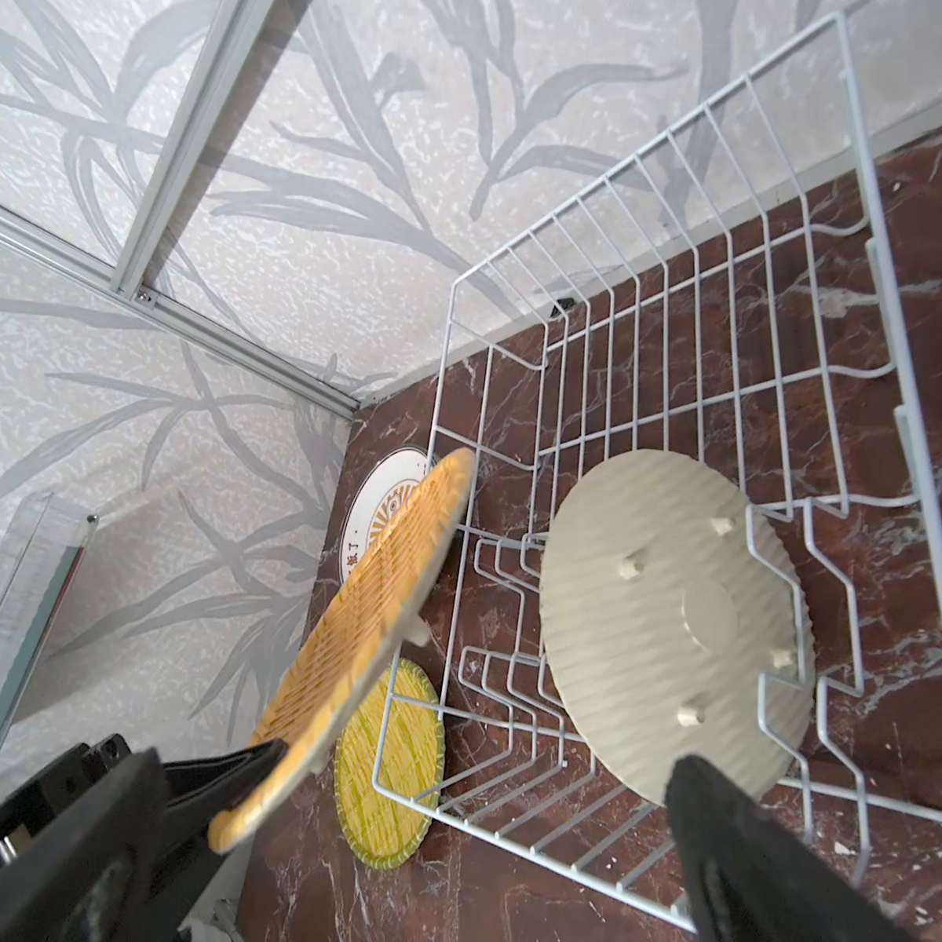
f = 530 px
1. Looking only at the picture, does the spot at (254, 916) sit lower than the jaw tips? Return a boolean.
True
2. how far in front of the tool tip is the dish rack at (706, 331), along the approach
379 millimeters
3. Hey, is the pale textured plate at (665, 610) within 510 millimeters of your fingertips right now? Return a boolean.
True
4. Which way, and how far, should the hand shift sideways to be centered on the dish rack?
Right: 241 millimeters
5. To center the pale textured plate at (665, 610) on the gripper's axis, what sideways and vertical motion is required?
Right: 129 millimeters; down: 91 millimeters
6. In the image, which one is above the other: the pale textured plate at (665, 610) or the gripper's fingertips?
The pale textured plate at (665, 610)
